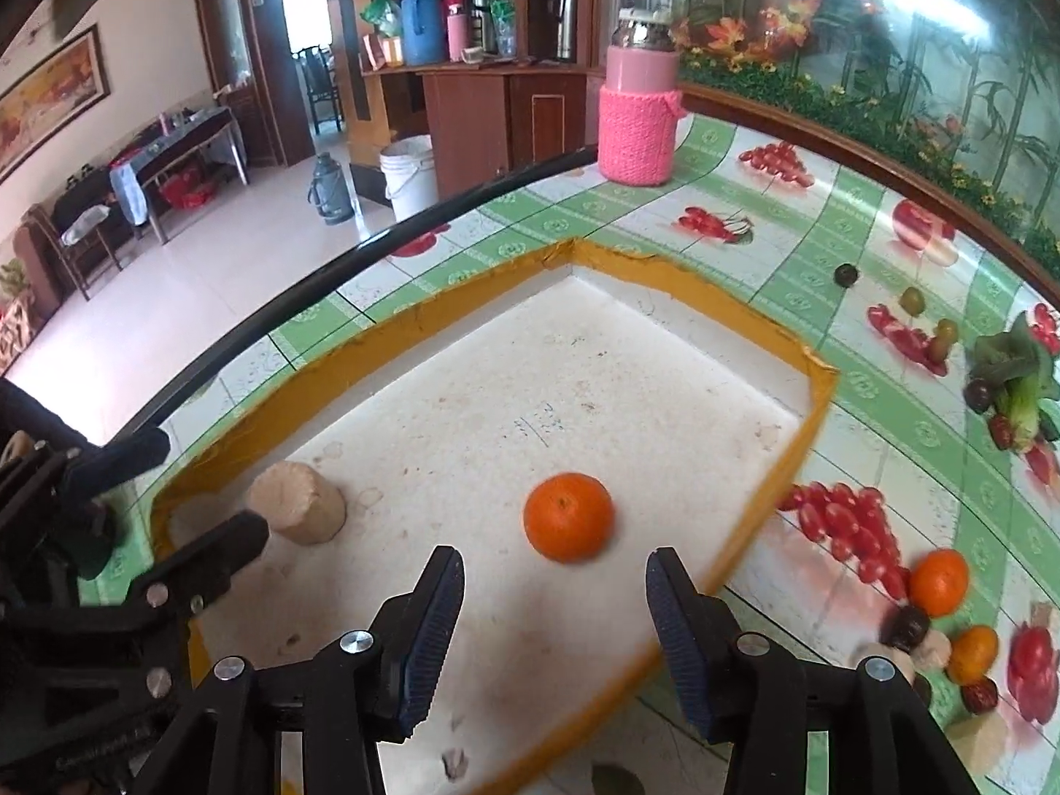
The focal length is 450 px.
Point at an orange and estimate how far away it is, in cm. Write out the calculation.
Position in the image: (567, 508)
Edge pixels: (524, 528), (613, 506)
Size in the image = sqrt((613 - 524)**2 + (528 - 506)**2) = 92 px
True size ~ 3.5 cm
Depth = focal length * true size / size in the image = 450 * 3.5 / 92 = 17.1 cm
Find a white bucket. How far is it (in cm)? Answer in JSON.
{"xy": [408, 163], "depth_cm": 147.3}
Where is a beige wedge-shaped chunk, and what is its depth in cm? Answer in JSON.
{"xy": [299, 505], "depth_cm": 16.0}
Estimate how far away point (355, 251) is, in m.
0.303
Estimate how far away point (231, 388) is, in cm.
23.5
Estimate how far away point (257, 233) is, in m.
1.899
